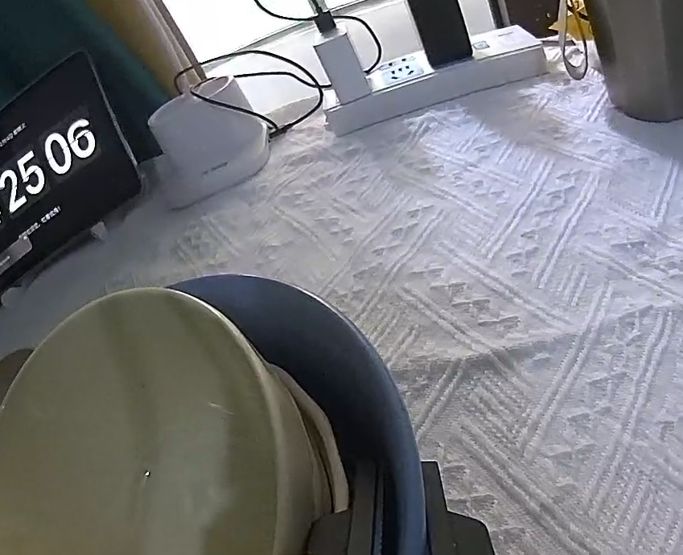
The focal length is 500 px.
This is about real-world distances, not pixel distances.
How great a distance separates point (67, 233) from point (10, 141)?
0.129 m

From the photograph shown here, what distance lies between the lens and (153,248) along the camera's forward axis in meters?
0.389

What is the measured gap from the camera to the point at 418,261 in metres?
0.257

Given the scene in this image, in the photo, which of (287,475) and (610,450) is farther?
(610,450)

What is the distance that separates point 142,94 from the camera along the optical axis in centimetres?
45.6

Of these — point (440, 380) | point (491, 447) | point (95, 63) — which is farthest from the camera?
point (95, 63)

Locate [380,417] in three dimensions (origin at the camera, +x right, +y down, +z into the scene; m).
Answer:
(0.009, 0.032, 0.110)

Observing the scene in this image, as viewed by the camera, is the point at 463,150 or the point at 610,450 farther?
the point at 463,150

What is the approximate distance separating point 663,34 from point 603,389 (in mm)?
219

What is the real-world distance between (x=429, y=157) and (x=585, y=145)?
0.339 feet

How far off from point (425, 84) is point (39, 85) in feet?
1.267

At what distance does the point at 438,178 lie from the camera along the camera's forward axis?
30.4 cm

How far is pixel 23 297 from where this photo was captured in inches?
17.65

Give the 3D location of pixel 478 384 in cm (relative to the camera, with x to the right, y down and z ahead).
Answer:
(5.5, 4.3, 19.2)

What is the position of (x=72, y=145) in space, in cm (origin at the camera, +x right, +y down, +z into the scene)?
(-27.1, -14.0, 43.6)

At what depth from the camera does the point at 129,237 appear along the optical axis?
0.424m

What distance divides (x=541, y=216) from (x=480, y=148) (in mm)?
86

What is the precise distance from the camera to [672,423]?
0.472 feet

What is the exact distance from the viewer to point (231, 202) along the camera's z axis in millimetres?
390

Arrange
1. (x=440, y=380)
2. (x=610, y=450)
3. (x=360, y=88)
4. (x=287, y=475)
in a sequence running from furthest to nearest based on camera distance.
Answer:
(x=360, y=88) → (x=440, y=380) → (x=610, y=450) → (x=287, y=475)

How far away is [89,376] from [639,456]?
188mm

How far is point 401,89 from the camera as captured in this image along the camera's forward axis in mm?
374

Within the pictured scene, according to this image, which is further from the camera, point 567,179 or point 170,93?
point 170,93
